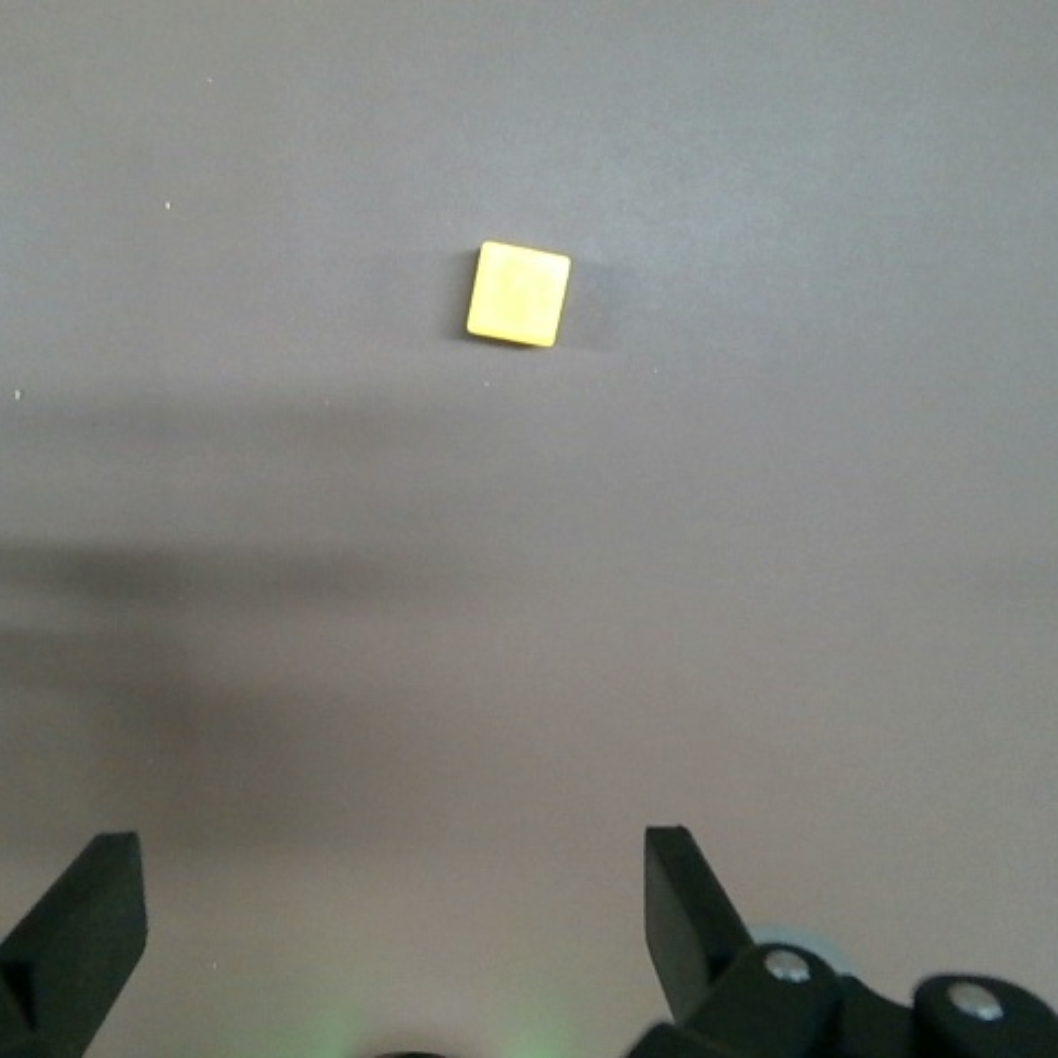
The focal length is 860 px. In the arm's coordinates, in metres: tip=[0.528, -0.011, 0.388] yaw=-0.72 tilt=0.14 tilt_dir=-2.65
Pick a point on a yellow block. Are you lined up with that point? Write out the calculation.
Yellow block: at (516, 303)
Spot straight below the gripper: (457, 474)
Gap right in the image ~ 0.035 m
Gap up in the image ~ 0.105 m
Image right, in the arm's axes = (cos(yaw), sin(yaw)) = (cos(-0.72), sin(-0.72)) = (0.752, -0.659)
Image up, in the arm's axes = (-sin(yaw), cos(yaw)) = (0.659, 0.752)
Move = gap right * image right + gap up * image up = 0.035 * (0.752, -0.659) + 0.105 * (0.659, 0.752) = (0.096, 0.056) m
Target = tip + move = (0.528, -0.011) + (0.096, 0.056) = (0.624, 0.045) m
Length of the move = sqrt(0.096**2 + 0.056**2) = 0.111 m
Lined up (within 0.02 m)? 0.111 >= 0.02, so no
